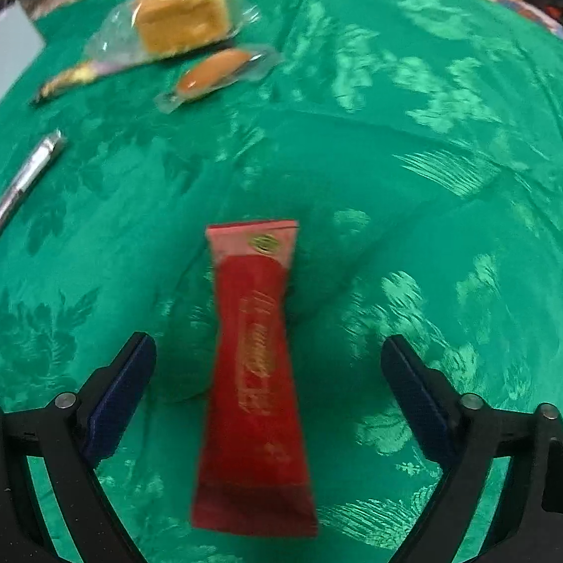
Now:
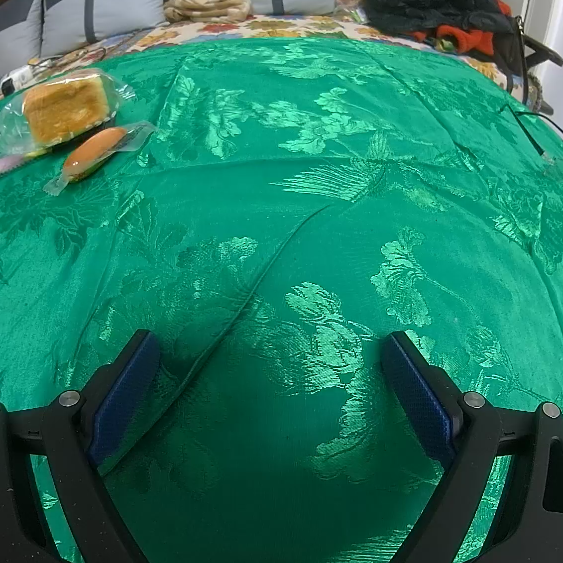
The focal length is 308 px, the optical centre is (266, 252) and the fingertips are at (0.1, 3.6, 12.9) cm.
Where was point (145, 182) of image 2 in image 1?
[266, 118]
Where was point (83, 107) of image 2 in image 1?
[202, 22]
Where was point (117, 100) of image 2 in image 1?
[241, 19]
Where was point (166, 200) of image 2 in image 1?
[287, 146]
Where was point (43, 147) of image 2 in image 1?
[153, 57]
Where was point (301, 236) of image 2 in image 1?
[410, 224]
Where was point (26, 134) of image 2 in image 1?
[132, 38]
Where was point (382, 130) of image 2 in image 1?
[506, 125]
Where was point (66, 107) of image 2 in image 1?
[183, 21]
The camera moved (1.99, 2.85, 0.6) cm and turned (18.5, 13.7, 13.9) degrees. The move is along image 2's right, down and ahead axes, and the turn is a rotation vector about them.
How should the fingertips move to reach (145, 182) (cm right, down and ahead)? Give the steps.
Match in image 1: (266, 118)
Lens distortion: small
With the camera's turn undone = (266, 118) rotated by (-18.5, -13.7, -13.9) degrees = (174, 234)
Parallax in y = 234 - 182 = 52 px
Pixels from centre = 234 - 252 = -18 px
Depth = (focal length * move down - pixels from centre * move ahead) / parallax = (308 * 2.85 - (-18) * 0.6) / 52 = (877.8 - (-10.8)) / 52 = 888.6 / 52 = 17.1 cm
Right of the camera ≈ -7.3 cm
Down from the camera ≈ -4.2 cm
From the fingertips = (right, down, depth) - fingertips = (-7.3, -4.2, 17.1) - (0.1, 3.6, 12.9) = (-7.4, -7.8, 4.2) cm
Would closing now pinch that exact spot? no
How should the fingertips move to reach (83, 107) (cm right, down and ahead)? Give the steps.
Match in image 1: (202, 22)
Lens distortion: too large to triangulate
Depth ≈ 19.0 cm
Right of the camera ≈ -14.4 cm
Down from the camera ≈ -11.4 cm
From the fingertips = (right, down, depth) - fingertips = (-14.4, -11.4, 19.0) - (0.1, 3.6, 12.9) = (-14.5, -15.0, 6.1) cm
Would closing now pinch that exact spot? no
